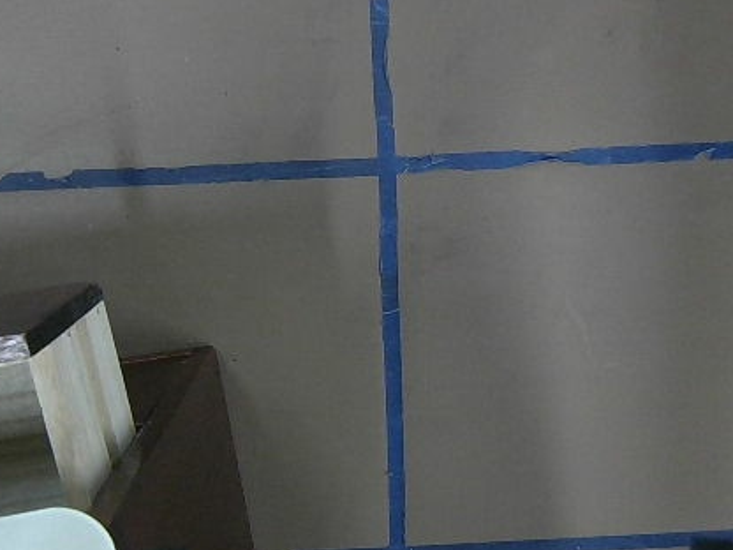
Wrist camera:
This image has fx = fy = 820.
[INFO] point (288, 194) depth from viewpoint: 18.1 inches
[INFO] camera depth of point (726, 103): 17.8 inches
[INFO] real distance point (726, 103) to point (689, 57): 1.3 inches
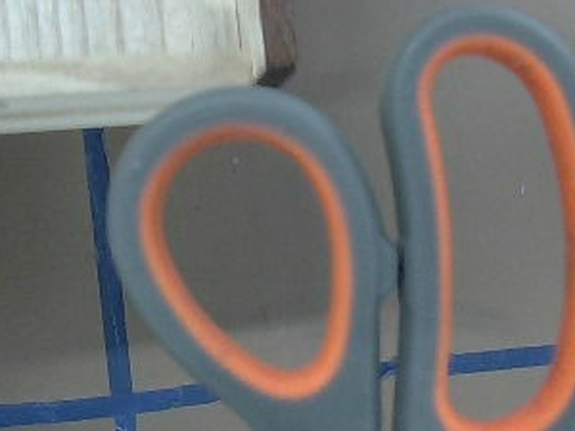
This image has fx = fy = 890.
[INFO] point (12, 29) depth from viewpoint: 11.5 inches
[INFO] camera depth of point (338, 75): 16.7 inches
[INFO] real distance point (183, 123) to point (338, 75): 11.3 inches
